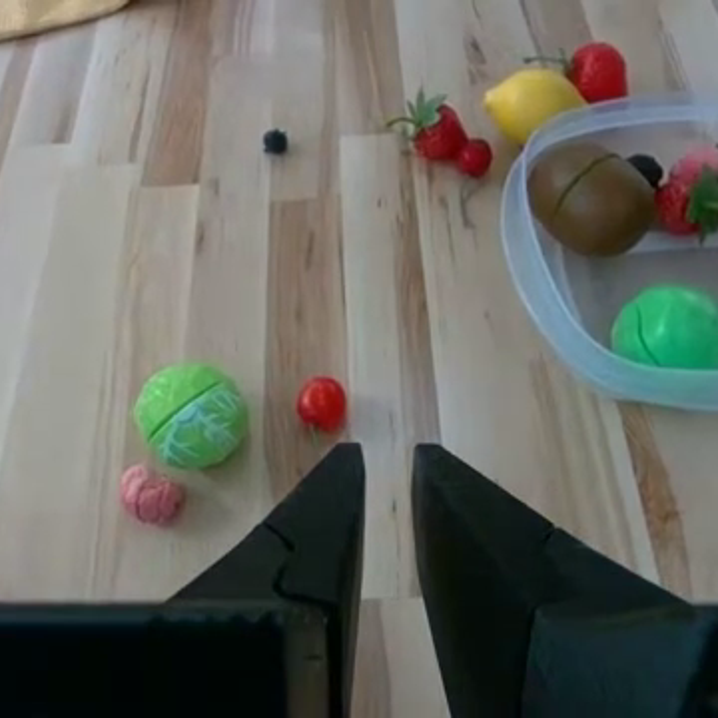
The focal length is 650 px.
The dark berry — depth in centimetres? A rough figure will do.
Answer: 40
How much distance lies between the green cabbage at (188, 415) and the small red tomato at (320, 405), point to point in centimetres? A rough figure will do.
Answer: 6
